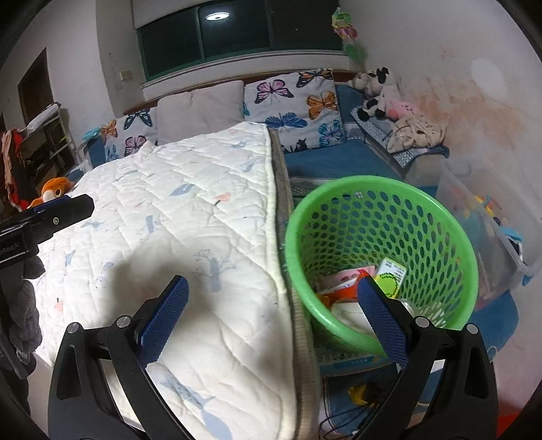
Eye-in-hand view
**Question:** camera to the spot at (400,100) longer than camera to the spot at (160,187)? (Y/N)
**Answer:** Y

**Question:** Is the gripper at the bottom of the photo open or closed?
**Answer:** The gripper is open.

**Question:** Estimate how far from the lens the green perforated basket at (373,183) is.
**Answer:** Somewhere near 30 cm.

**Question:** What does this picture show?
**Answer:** A bed with a pale patterned cover and cushions stands beside a round green basket holding a few items, with black gripper fingers in the foreground.

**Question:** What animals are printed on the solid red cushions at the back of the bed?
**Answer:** The printed cushions aren't red; they're white with butterflies.

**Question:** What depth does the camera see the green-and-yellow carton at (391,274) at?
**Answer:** Maybe 31 cm.

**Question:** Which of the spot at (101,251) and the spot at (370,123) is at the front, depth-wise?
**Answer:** Closer: the spot at (101,251)

